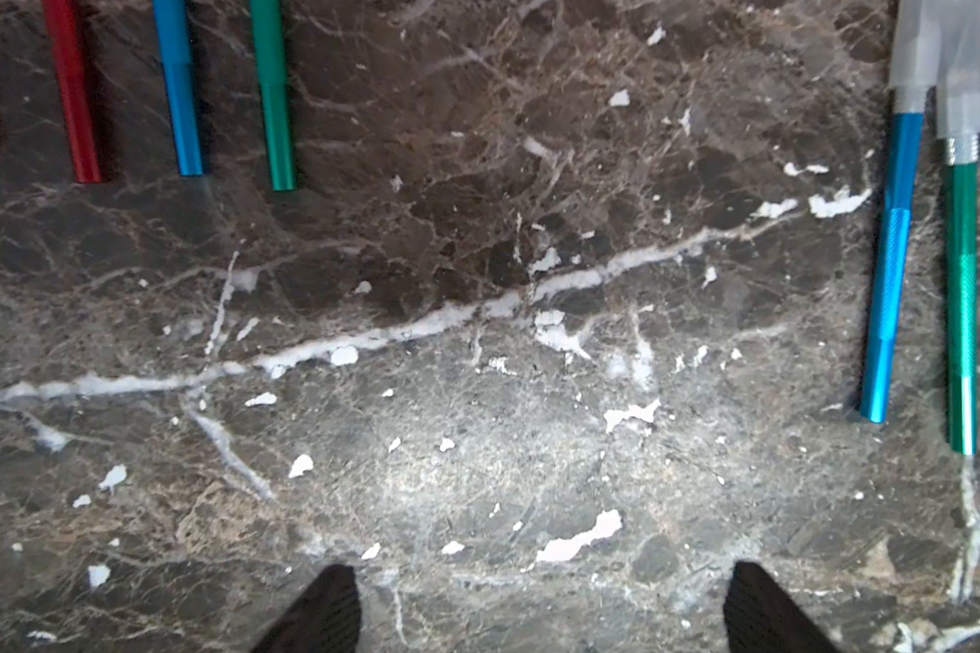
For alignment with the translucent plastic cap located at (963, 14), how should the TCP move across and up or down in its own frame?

12.8 cm to the right / 8.2 cm up.

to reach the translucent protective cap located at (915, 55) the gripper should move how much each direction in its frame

11.3 cm to the right / 7.2 cm up / 11.2 cm forward.

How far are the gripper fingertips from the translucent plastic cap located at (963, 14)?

About 19.2 cm.

